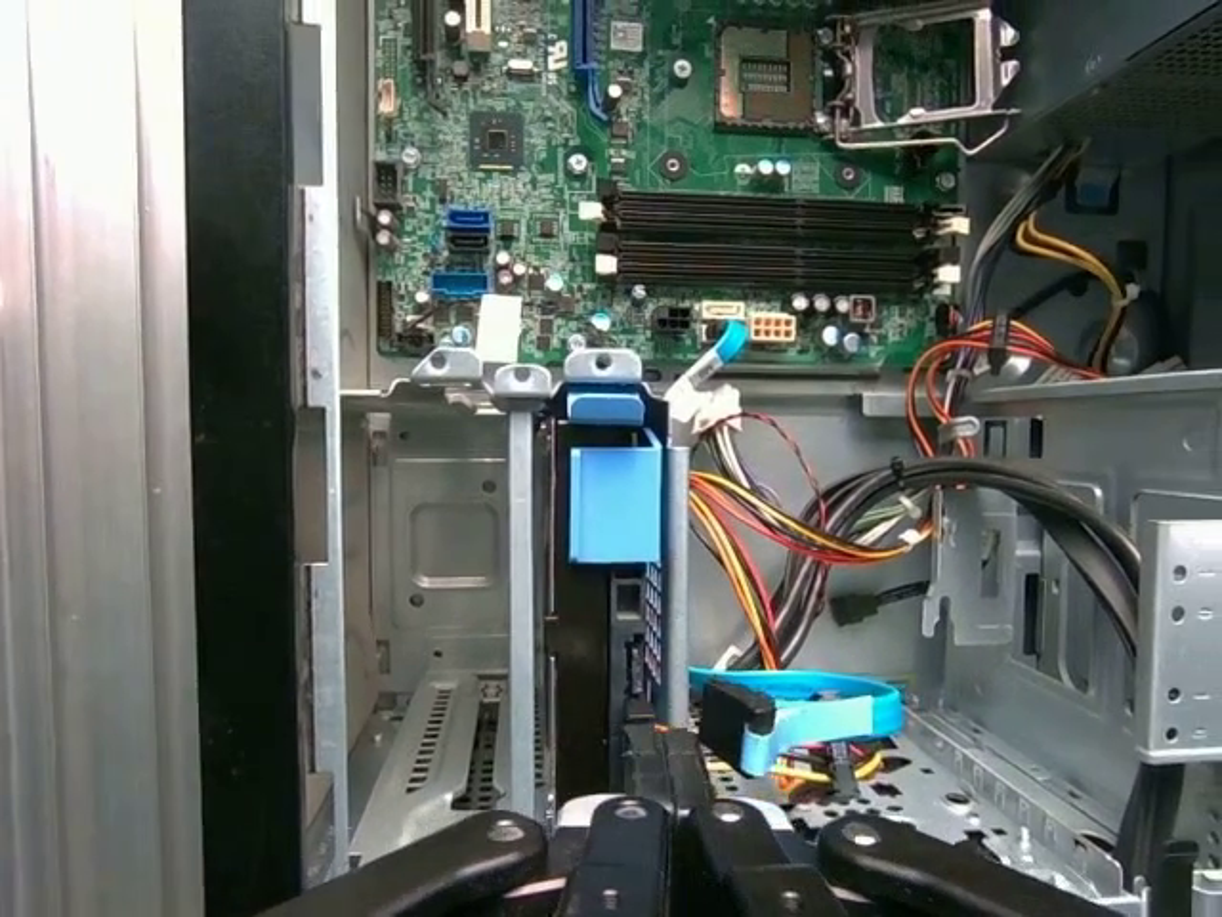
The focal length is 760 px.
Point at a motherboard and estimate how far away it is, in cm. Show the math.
Location: (608, 172)
Edge pixels: (373, 177), (956, 189)
Apparent size = √((956 − 373)² + (189 − 177)²) = 583 px
Real size ≈ 24.5 cm
Depth = focal length × real size ÷ apparent size = 760 × 24.5 ÷ 583 = 31.9 cm
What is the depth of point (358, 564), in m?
0.301
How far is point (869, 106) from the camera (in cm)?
31.5
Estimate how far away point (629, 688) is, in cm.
18.2
